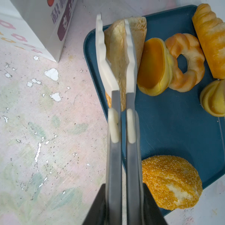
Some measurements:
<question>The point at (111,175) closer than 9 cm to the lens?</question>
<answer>Yes</answer>
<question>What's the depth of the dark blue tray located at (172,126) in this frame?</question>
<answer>26.8 cm, roughly.</answer>
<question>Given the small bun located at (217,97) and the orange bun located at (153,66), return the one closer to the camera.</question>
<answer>The orange bun, I think.</answer>
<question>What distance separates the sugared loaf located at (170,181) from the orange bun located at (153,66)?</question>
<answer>I get 18.7 cm.</answer>
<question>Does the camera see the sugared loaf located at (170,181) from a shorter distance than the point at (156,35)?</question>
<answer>Yes</answer>
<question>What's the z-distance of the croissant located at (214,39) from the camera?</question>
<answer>21.3 cm or so.</answer>
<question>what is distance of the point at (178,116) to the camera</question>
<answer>It's about 27.0 cm away.</answer>
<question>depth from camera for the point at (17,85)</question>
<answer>I'd say 21.4 cm.</answer>
